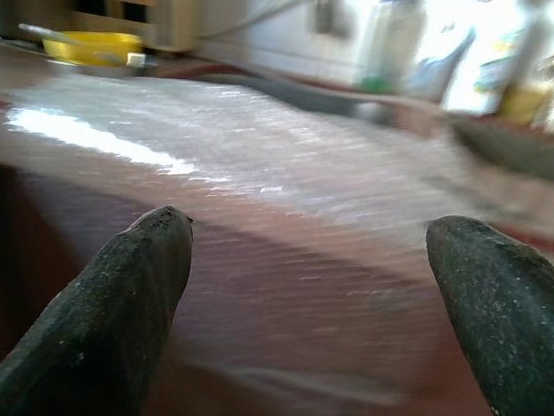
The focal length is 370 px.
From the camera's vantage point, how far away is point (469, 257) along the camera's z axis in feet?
0.266

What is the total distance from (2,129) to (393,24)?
68.8cm

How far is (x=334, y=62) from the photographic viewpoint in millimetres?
837

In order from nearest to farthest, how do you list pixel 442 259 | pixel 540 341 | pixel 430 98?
pixel 540 341 < pixel 442 259 < pixel 430 98

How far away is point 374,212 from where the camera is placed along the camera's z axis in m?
0.317

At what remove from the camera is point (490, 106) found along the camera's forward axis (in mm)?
747

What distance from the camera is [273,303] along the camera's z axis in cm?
41.6

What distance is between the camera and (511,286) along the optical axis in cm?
6.7

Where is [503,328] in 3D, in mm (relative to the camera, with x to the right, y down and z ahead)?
(43, 23, 69)

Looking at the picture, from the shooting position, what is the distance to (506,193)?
38.6cm

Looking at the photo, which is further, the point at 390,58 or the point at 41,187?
the point at 390,58

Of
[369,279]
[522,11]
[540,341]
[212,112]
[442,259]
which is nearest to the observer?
[540,341]

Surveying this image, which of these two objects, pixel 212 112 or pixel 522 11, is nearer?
pixel 212 112

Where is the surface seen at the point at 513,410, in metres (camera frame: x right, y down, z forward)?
(0.043, 0.037, 0.067)

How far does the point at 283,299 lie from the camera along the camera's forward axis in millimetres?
405

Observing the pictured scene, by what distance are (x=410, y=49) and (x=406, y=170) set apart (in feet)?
1.830

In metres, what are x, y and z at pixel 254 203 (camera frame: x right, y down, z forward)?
(-0.022, -0.004, 0.334)

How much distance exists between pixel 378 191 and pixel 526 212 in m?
0.161

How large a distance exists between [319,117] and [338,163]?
0.326 feet

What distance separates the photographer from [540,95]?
744mm

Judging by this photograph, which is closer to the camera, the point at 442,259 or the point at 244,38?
the point at 442,259

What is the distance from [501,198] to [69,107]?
46.2cm

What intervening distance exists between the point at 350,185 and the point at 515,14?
587 millimetres
